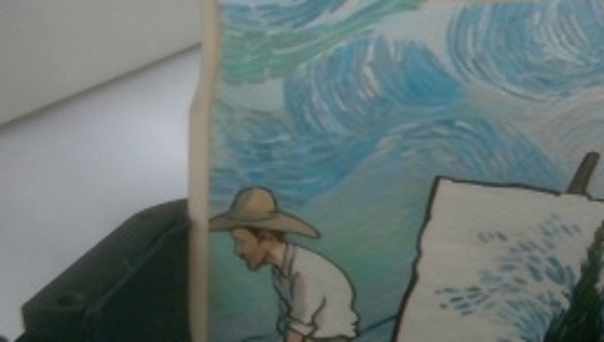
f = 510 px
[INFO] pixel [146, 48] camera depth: 320 mm
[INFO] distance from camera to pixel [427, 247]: 80 mm
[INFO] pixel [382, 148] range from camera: 82 mm
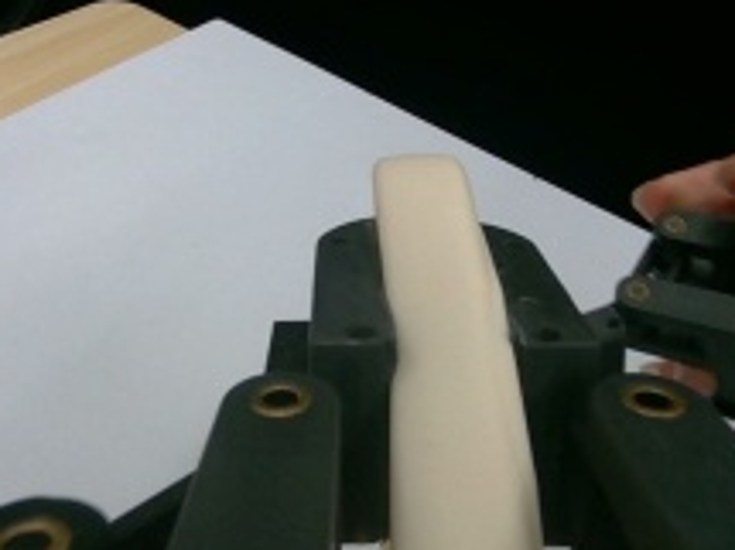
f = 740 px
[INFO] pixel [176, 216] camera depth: 369 mm
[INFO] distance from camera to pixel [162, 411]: 291 mm
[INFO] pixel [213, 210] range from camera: 378 mm
